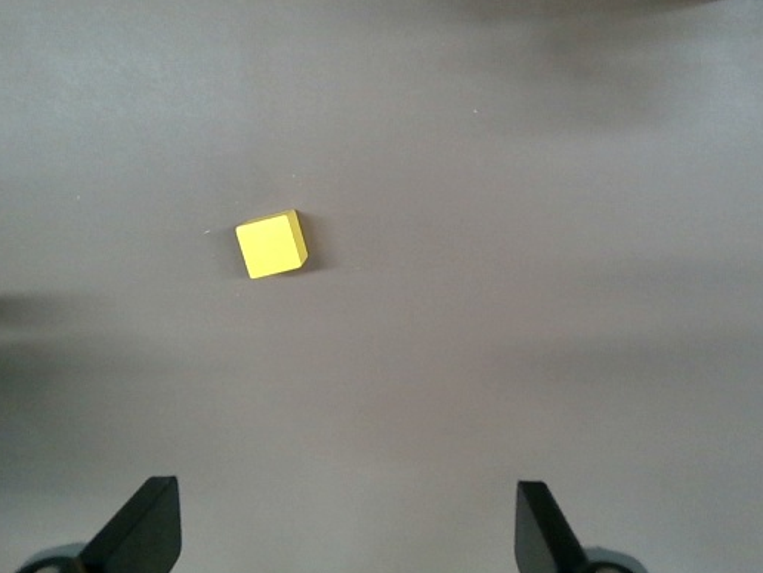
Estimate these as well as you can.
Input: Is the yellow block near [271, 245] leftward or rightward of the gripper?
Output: Left
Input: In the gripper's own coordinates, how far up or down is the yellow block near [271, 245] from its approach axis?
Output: Up by 0.056m
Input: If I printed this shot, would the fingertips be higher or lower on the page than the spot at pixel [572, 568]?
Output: Higher
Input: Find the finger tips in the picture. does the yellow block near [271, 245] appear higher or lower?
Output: Higher
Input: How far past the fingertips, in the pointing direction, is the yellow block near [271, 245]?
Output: About 0.360m
